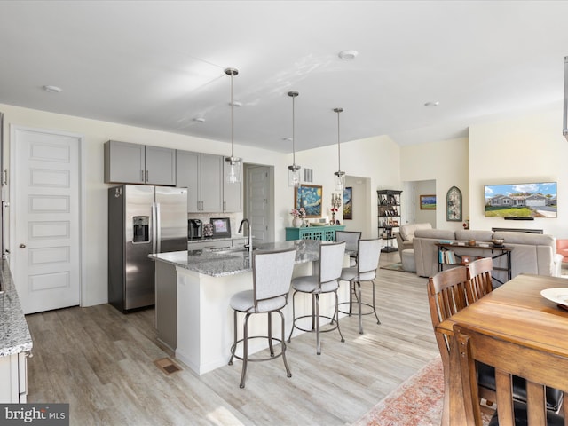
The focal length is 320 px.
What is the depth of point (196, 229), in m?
5.355
